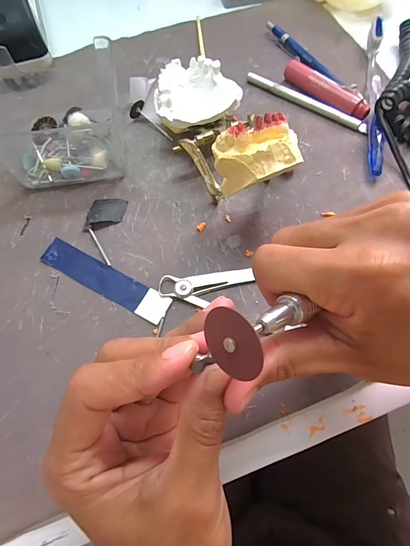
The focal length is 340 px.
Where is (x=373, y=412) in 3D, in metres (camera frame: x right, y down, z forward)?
(0.104, 0.087, 0.209)

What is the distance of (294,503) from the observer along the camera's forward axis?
1.379 ft

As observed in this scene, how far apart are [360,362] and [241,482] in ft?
1.480

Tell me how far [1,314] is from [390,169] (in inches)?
12.65

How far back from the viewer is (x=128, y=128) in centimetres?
30.5

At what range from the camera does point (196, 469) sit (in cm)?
12.8

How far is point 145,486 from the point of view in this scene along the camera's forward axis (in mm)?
134

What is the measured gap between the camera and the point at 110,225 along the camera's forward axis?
0.264 m

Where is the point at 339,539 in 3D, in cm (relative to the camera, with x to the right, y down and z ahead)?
(15.3, 30.5, 38.6)

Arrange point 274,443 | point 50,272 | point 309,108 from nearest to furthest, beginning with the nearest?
1. point 274,443
2. point 50,272
3. point 309,108

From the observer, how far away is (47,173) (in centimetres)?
27.1

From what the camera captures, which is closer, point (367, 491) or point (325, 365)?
point (325, 365)

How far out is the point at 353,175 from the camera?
0.922 feet

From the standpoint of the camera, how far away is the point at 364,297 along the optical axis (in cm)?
12.0

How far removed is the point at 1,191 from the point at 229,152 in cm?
19.6

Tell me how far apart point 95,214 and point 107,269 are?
4.6 centimetres

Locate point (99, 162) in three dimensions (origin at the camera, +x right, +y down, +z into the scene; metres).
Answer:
(-0.084, -0.089, 0.271)

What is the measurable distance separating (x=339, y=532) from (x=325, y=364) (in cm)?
37.6

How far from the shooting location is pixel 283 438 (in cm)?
20.5

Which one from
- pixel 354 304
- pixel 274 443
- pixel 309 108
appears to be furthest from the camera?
pixel 309 108

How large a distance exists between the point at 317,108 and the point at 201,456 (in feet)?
0.986

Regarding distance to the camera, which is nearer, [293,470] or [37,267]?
[37,267]

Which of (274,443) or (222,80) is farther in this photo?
(222,80)
